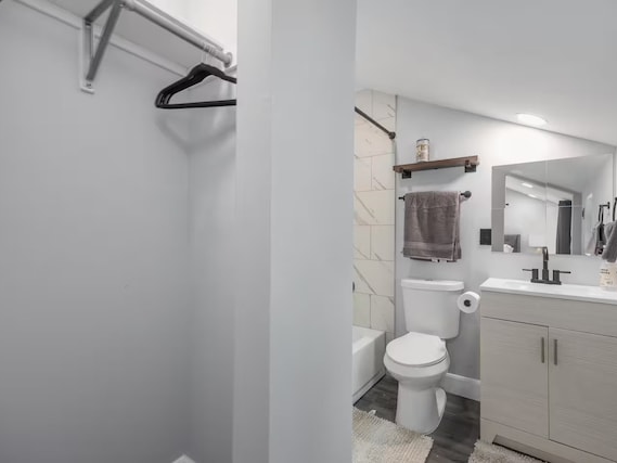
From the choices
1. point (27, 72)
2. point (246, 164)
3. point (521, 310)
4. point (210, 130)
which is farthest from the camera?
point (521, 310)

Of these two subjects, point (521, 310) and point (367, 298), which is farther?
point (367, 298)

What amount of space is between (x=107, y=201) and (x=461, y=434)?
2313 millimetres

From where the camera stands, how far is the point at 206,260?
1450 mm

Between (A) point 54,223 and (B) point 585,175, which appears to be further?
(B) point 585,175

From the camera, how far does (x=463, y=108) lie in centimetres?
215

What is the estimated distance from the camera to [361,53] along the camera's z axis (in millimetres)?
1646

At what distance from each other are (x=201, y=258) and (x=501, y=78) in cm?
158

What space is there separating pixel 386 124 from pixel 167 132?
6.04 feet

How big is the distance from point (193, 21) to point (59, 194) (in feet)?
3.43

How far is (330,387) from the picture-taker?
2.69ft

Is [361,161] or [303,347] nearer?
[303,347]

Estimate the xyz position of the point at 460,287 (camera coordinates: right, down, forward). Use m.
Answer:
(1.12, 0.41, 2.24)

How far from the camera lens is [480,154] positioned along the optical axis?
2259 millimetres

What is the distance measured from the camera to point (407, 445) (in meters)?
1.80

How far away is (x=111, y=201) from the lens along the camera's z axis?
1266 millimetres

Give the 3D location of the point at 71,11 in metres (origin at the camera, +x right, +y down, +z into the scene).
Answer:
(-0.84, -0.78, 1.13)

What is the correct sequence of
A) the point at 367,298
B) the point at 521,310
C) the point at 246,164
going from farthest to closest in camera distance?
the point at 367,298
the point at 521,310
the point at 246,164

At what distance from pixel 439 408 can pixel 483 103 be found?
2.03 m

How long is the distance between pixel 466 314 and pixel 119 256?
228 centimetres

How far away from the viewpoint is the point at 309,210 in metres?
0.73

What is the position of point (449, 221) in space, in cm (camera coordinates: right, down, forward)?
(105, -7, 227)

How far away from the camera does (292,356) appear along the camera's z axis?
2.23 ft
